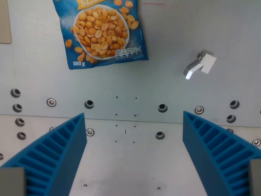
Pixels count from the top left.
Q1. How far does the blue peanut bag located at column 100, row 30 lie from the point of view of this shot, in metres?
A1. 0.395 metres

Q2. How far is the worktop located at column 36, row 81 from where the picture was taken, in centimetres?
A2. 45.4 centimetres

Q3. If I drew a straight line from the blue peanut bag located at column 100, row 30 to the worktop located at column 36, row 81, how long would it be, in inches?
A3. 6.2 inches

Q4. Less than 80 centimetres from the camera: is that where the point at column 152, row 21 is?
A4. Yes

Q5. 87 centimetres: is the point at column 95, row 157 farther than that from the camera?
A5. No

